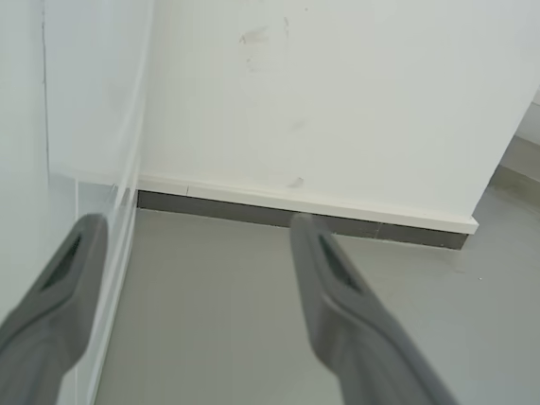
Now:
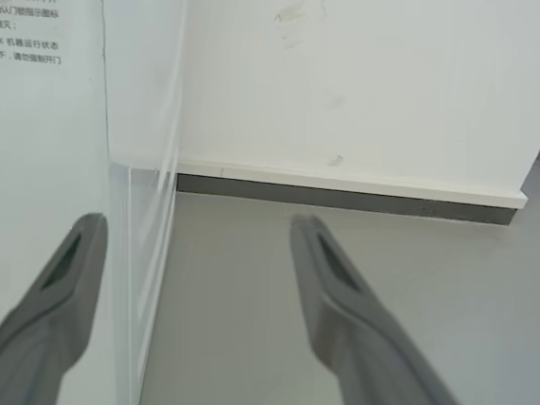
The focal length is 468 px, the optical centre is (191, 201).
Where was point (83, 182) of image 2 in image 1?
[23, 208]
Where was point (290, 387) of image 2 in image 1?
out of view
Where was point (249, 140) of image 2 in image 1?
[211, 159]
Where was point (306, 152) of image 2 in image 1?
[268, 173]
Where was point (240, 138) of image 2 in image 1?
[203, 157]
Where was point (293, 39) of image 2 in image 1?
[257, 62]
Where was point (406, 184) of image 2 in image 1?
[364, 207]
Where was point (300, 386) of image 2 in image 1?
out of view
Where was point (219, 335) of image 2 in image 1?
[175, 357]
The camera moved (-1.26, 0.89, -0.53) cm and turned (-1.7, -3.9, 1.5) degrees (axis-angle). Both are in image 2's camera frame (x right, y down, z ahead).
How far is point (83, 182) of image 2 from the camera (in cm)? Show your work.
Same point in image 1: (23, 208)
Lens distortion: small
With the camera's turn undone = (23, 208) rotated by (1.7, 3.9, -1.5) degrees = (58, 198)
Parallax in x = 58 − 83 = -25 px
Pixels from centre = 58 − 191 = -133 px
Depth = (focal length × move right − pixels from centre × move ahead) / parallax = (468 × (-1.26) − (-133) × (-0.53)) / (-25) = (-589.68 − 70.49) / (-25) = -660.17 / (-25) = 26.4 cm
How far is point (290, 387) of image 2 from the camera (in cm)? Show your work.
Same point in image 1: out of view, so can't triangulate
Estimated depth ≈ 62.8 cm
